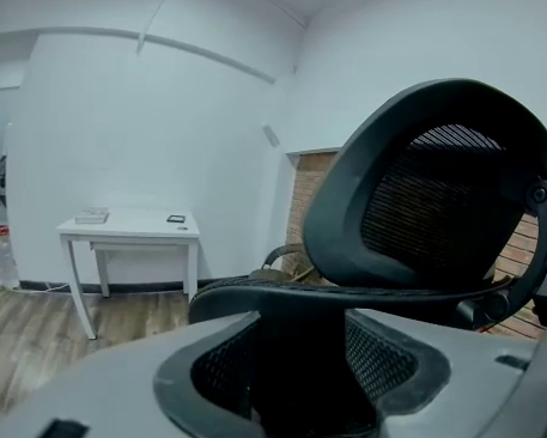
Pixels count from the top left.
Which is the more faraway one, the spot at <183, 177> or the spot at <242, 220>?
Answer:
the spot at <242, 220>
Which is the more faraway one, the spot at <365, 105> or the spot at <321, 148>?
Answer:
the spot at <321, 148>
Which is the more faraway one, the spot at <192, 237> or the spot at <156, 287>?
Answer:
the spot at <156, 287>
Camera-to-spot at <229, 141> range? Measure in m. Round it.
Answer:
1.6m
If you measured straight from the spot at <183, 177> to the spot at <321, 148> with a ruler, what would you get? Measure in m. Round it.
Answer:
1.1m
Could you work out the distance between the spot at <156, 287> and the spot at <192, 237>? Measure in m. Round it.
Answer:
1.0m
